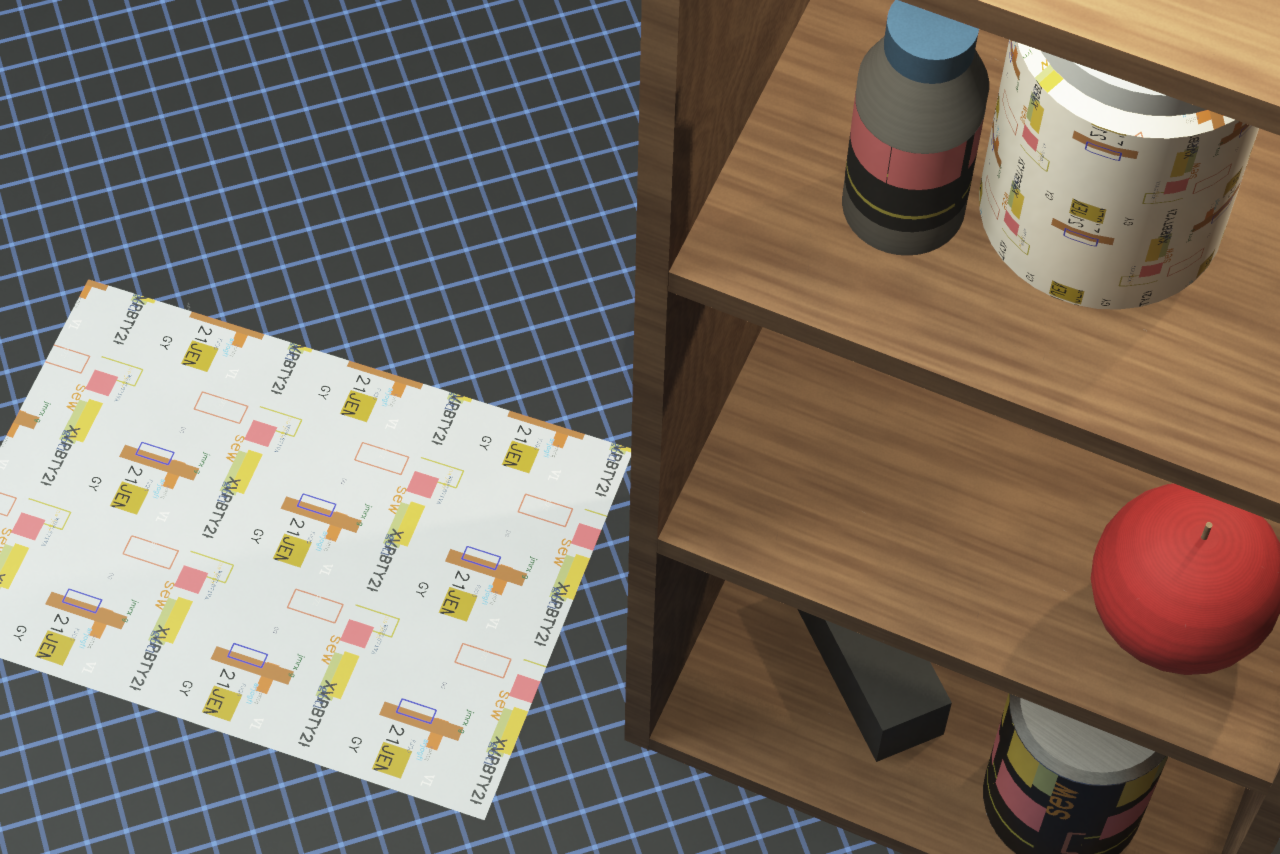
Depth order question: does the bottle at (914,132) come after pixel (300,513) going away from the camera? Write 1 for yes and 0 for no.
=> 0
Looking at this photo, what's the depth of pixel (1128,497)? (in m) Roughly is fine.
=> 1.2
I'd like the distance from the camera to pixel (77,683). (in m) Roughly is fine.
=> 1.4
